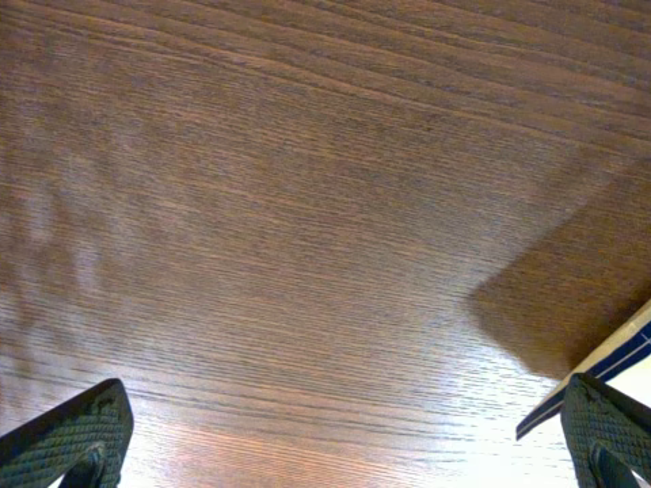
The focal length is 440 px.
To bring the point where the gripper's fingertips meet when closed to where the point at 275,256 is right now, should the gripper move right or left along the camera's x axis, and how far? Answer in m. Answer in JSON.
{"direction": "left", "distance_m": 0.025}

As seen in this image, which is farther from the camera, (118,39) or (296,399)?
(296,399)

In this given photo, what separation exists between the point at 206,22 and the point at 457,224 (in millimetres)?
117

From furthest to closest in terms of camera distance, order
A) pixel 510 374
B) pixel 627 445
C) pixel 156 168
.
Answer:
1. pixel 510 374
2. pixel 156 168
3. pixel 627 445

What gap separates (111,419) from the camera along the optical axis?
0.09 meters

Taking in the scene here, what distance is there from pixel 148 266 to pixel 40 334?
2.80 inches

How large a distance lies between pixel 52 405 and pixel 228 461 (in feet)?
0.31

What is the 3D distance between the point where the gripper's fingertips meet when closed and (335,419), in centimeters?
13.4

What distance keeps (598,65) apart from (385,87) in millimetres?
72

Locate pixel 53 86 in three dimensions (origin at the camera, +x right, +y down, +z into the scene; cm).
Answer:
(-10.0, -5.8, 16.7)

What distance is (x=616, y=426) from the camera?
74 mm

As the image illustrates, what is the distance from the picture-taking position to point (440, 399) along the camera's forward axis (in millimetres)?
207

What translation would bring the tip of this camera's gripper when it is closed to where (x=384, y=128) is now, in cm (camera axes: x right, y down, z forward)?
(1.7, -7.6, 6.5)

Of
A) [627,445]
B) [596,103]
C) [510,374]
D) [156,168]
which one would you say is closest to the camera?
[627,445]

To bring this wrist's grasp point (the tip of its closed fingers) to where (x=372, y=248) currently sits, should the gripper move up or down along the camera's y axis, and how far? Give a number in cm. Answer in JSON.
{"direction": "up", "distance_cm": 3.2}

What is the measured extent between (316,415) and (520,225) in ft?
0.43

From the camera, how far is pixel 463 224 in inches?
6.73

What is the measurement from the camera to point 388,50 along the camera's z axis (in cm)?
15.0

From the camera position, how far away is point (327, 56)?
6.00 inches

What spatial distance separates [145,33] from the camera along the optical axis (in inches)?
6.16

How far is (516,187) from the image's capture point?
6.42 inches

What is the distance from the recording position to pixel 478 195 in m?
0.17

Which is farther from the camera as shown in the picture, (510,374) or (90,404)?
(510,374)

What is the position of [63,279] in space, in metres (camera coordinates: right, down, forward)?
(-0.116, 0.016, 0.201)

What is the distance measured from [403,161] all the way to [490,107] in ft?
0.12

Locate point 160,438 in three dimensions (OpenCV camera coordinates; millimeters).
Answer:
(-86, 103, 236)

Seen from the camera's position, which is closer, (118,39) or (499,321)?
(118,39)
